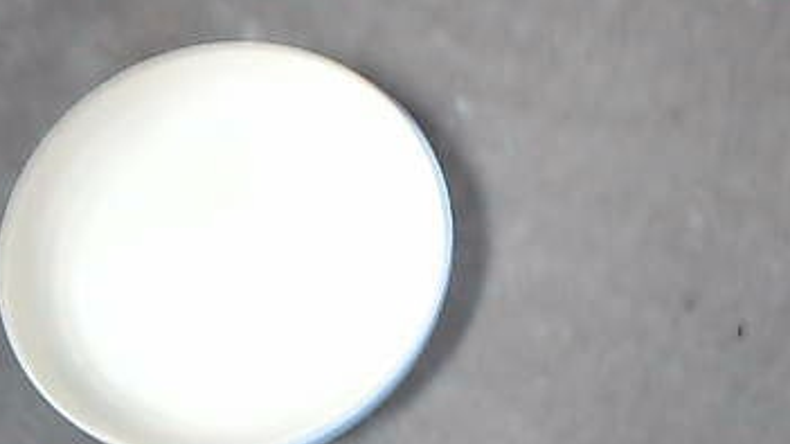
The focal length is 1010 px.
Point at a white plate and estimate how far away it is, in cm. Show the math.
Position in the image: (223, 244)
Opposite edges: (17, 184), (433, 323)
Apparent span = √((433 - 17)² + (323 - 184)²) = 439 px
Actual span ≈ 20.9 cm
Depth = focal length × actual span / apparent span = 1010 × 20.9 / 439 = 48.1 cm
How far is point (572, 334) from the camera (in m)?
0.444
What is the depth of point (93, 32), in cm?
54.8
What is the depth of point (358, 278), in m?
0.456
